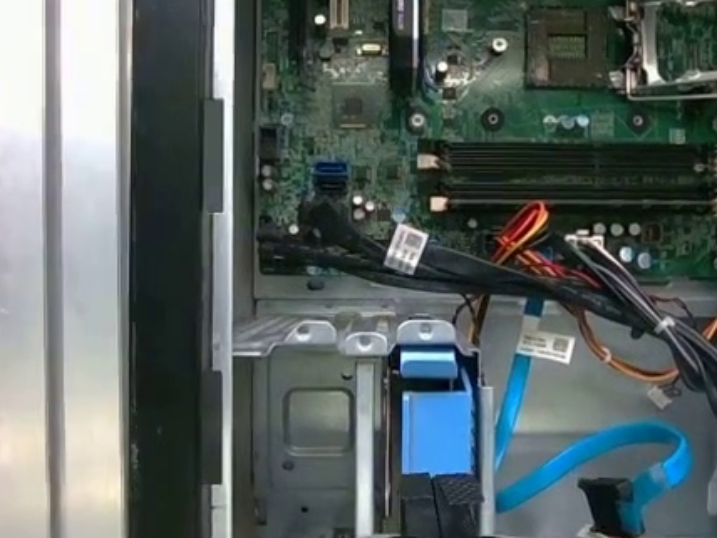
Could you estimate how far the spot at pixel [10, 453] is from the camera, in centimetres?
Somewhere near 36.4 centimetres.
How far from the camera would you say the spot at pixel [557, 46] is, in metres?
I'd estimate 0.333 metres.
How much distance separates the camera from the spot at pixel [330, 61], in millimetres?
337 millimetres from the camera.
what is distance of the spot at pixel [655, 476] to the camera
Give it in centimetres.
About 17.8 centimetres.
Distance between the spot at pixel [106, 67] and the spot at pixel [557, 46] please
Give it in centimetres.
About 23.9 centimetres apart.
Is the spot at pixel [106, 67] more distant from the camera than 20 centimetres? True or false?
True.
